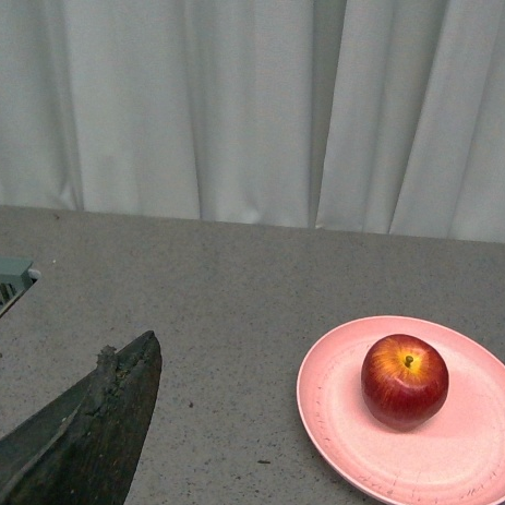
Input: When listing objects in order starting from the image's left edge, does the apple come after or before the gripper?
[A] before
[B] after
Output: B
Input: Which way should I slide the picture under the crop box to centre the apple, left or right?
[A] left
[B] right
Output: A
